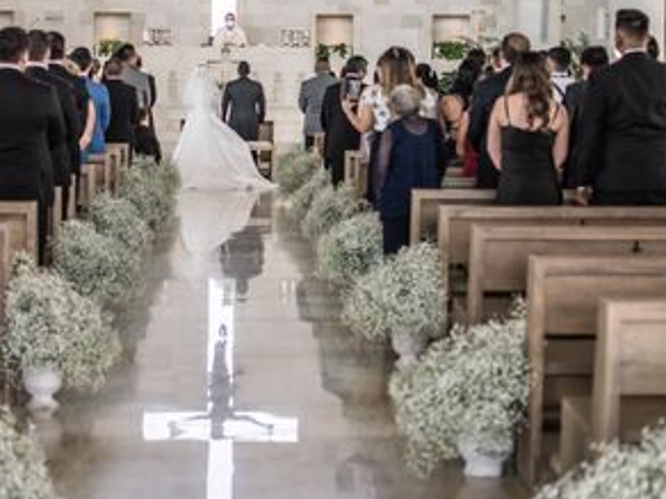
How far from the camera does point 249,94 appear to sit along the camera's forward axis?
21.3 metres

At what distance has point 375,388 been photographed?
7.81 metres

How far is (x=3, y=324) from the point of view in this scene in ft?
23.5

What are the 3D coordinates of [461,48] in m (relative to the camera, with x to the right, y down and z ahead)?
(1.78, -2.78, 25.34)

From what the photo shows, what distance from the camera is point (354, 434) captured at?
6825mm

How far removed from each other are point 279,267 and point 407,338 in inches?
170

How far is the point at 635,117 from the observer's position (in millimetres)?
8230

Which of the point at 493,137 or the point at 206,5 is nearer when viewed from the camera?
the point at 493,137

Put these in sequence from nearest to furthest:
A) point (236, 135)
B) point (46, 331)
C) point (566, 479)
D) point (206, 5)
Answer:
1. point (566, 479)
2. point (46, 331)
3. point (236, 135)
4. point (206, 5)

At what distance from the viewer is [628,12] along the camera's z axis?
7.90 m

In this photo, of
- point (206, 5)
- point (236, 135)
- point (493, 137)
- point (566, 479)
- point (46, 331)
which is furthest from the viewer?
point (206, 5)

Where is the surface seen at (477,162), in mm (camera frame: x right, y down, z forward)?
(822, -494, 10427)

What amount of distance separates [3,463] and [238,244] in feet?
30.1

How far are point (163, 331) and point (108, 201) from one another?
2.84 metres

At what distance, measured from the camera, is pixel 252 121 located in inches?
846

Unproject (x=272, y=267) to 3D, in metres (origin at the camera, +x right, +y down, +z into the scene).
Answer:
(-0.41, 0.12, 12.48)

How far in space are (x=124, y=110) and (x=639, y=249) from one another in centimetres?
1112

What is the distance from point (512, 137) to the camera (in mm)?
8578

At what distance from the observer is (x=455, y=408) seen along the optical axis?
19.7ft

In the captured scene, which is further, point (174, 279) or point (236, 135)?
point (236, 135)

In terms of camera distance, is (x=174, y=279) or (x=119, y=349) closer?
(x=119, y=349)

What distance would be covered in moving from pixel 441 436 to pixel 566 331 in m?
0.61

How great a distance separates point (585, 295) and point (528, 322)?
23cm
